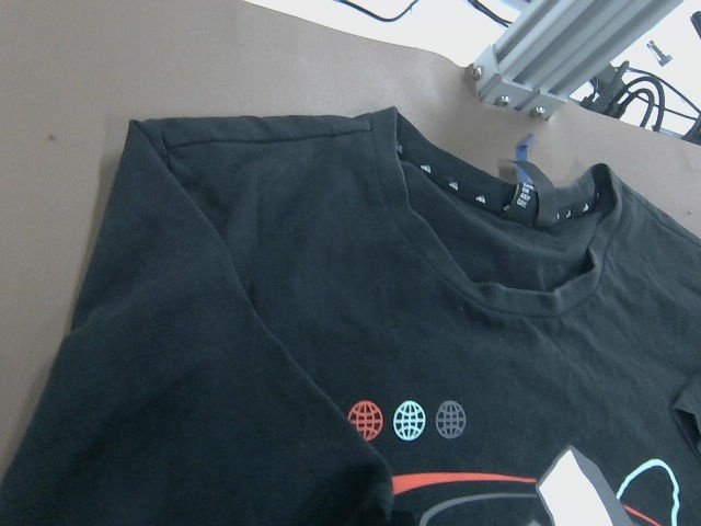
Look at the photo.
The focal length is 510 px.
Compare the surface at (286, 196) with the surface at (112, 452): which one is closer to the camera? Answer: Looks like the surface at (112, 452).
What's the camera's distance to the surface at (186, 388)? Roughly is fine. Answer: It's about 20 cm away.
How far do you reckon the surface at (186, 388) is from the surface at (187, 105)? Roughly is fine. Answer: It comes to 14 cm.
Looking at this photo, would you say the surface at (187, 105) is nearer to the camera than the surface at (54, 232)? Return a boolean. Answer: false
